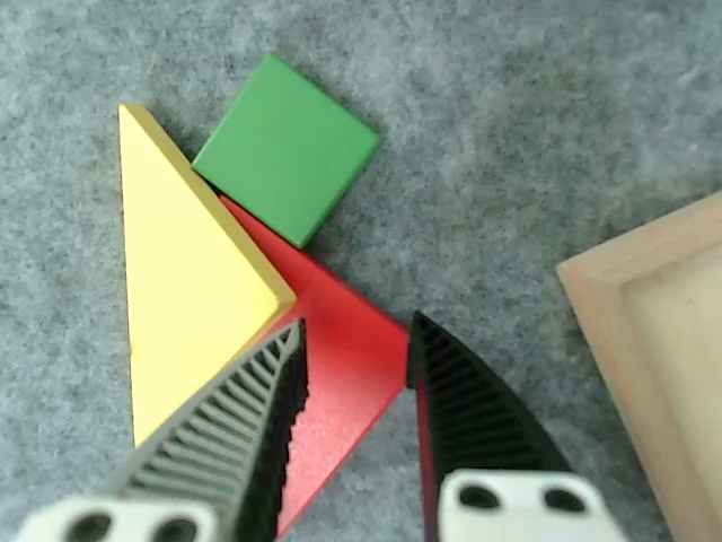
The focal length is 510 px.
**Question:** Is the gap between the camera and the red triangle at (340, 374) smaller than 7 centimeters?
**Answer:** Nope.

**Question:** Is the gap between the camera and point (564, 38) smaller than 24 centimeters?
**Answer:** Yep.

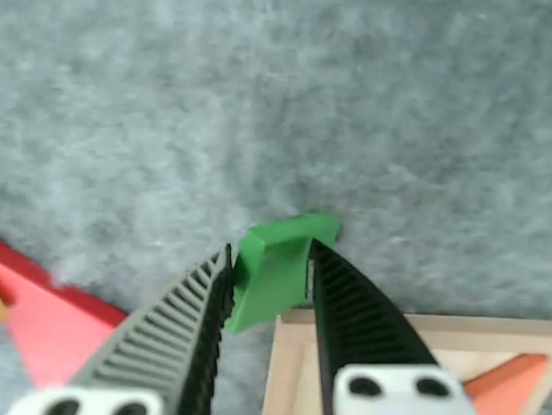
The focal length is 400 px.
**Question:** Is the gap between the camera and the tray at (490, 328) smaller than 39 centimeters?
**Answer:** Yep.

**Question:** Is the gap between the camera and point (47, 288) smaller than 27 centimeters?
**Answer:** Yep.

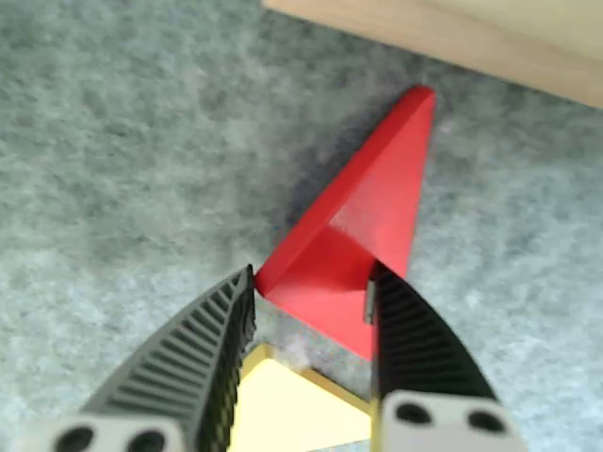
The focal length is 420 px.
**Question:** Is the gap between the camera and the grey worktop at (113, 141) smaller than 20 centimeters?
**Answer:** Yep.

**Question:** Is the gap between the camera and the wooden tray at (453, 37) smaller than 4 centimeters?
**Answer:** Nope.

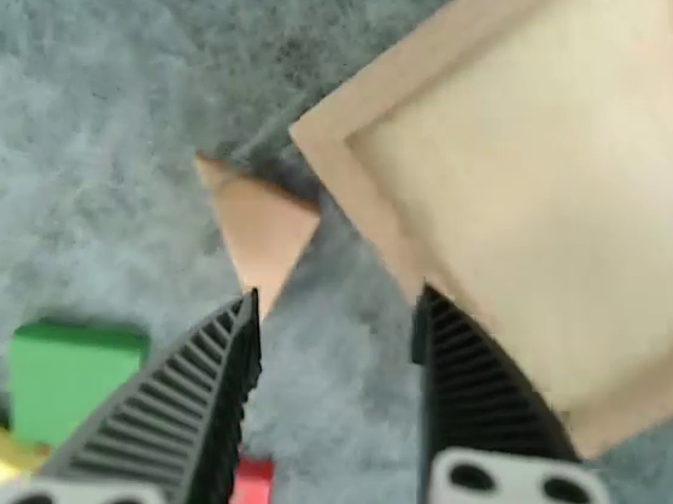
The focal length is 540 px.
**Question:** Is the gap between the camera and the tray at (374, 220) smaller than 6 centimeters?
**Answer:** Nope.

**Question:** Is the gap between the camera and the tan triangle at (261, 232) smaller than 30 centimeters?
**Answer:** Yep.

